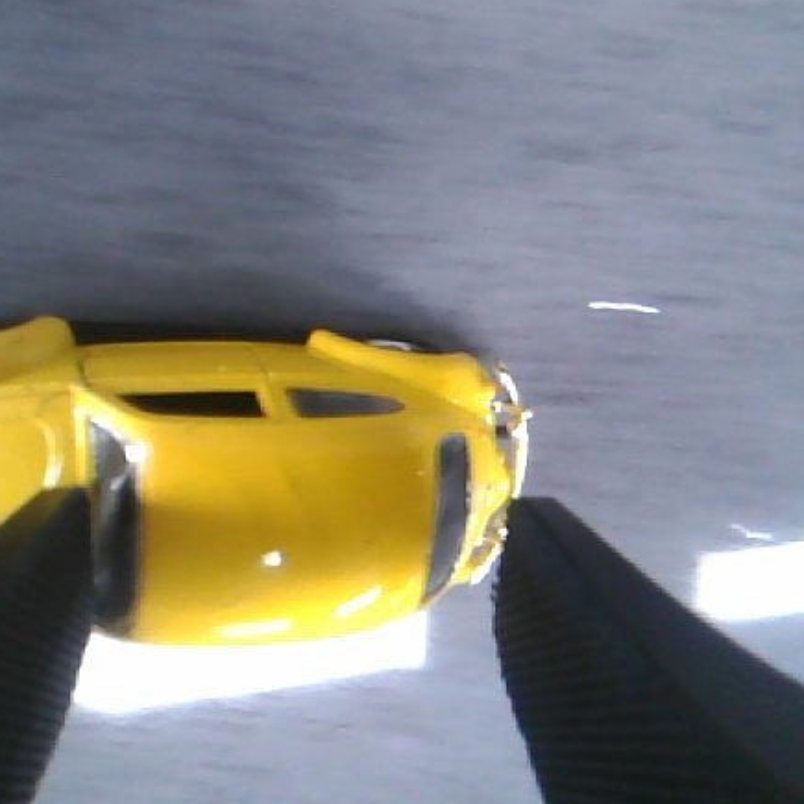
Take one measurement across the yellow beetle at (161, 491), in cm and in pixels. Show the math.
Real size: about 3.9 cm
Endpoints: (155, 640), (169, 341)
Size in pixels = sqrt((169 - 155)^2 + (640 - 341)^2) = 299 px
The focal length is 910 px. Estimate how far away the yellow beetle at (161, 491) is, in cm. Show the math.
Depth = focal length * real size / size in pixels = 910 * 3.9 / 299 = 11.9 cm
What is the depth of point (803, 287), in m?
0.171
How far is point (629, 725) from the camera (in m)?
0.079
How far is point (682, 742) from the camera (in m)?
0.069
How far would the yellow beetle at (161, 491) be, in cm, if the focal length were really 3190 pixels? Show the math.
Depth = focal length * real size / size in pixels = 3190 * 3.9 / 299 = 41.6 cm
